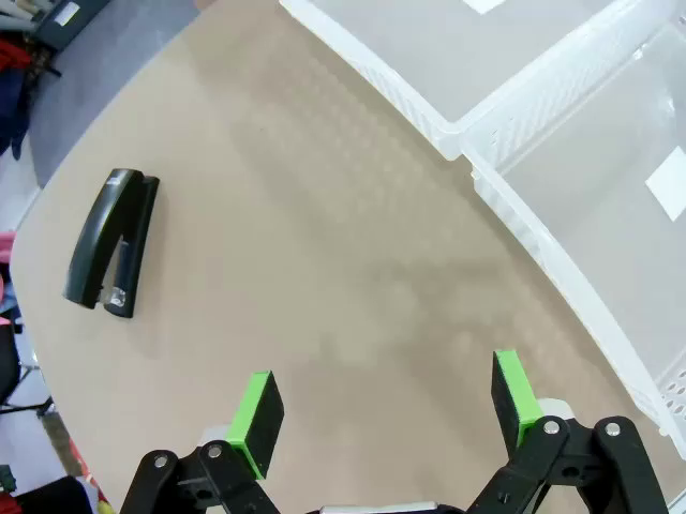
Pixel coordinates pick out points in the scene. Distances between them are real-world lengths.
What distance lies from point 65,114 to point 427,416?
236.8 cm

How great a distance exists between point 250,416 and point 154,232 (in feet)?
0.77

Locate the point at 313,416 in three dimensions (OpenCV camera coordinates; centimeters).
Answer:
(-2.1, 10.4, 25.1)

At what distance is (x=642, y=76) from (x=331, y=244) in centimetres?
27.9

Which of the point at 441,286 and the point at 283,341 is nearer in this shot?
the point at 441,286

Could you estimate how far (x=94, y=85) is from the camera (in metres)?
1.63

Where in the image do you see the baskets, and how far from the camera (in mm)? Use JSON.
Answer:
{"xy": [557, 268], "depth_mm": 159}

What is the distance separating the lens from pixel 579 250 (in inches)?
8.58

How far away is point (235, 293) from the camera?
0.896 ft

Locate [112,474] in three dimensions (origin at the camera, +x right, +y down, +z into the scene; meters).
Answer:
(-0.225, 0.206, 0.290)

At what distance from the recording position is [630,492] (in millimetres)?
57

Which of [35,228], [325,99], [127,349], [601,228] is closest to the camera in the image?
[601,228]

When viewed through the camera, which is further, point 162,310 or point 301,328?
point 162,310

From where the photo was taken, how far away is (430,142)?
0.25 metres

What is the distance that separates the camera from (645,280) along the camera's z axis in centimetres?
20.4

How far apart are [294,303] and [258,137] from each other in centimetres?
12.8

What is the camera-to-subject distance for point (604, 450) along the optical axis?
0.07 metres

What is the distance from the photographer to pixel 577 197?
221 millimetres
